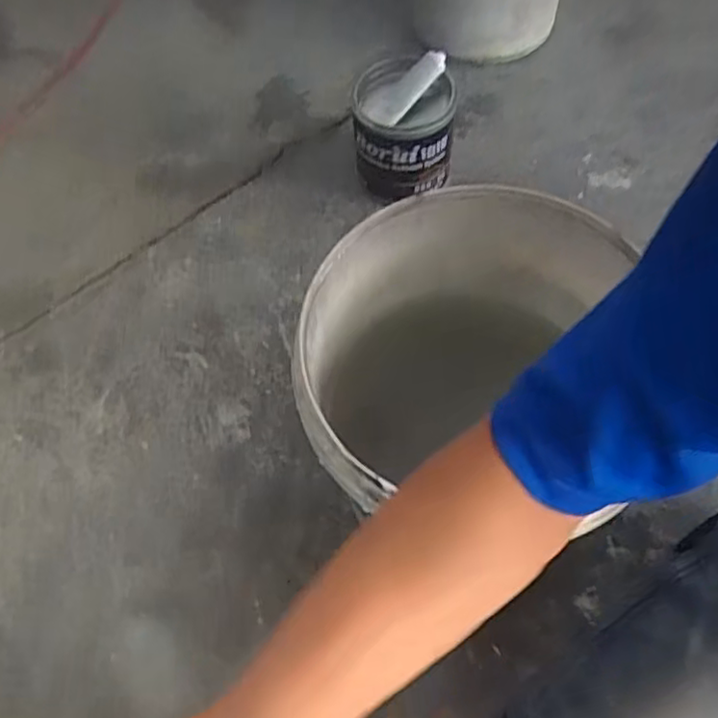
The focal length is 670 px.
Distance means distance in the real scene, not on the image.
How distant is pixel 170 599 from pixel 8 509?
0.24 m

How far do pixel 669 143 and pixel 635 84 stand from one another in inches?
4.61

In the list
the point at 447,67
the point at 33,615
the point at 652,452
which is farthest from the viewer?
the point at 447,67

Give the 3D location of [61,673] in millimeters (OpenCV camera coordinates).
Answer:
(-330, 349, 741)

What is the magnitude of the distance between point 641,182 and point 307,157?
53.3 cm

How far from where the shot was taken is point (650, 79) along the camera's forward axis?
3.674 ft

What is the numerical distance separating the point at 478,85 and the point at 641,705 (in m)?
0.97

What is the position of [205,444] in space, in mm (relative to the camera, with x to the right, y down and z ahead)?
(-201, 111, 873)

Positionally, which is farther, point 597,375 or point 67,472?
point 67,472

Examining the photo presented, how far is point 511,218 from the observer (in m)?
0.60

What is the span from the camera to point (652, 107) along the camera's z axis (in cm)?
112.5

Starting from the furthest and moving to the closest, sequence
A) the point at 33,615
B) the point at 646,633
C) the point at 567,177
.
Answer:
1. the point at 567,177
2. the point at 33,615
3. the point at 646,633

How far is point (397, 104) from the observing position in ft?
3.15

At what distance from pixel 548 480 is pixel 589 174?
0.89 metres

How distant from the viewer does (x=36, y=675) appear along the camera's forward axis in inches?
29.18

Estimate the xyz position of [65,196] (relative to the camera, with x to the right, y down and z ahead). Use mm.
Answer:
(-460, -255, 1049)

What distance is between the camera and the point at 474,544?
31.5 cm

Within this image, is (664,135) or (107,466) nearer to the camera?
(107,466)

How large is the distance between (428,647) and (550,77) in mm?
1130

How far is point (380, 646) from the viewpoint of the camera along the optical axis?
29.5 centimetres

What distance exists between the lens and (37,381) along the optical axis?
92.2 centimetres

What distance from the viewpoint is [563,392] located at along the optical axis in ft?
1.05
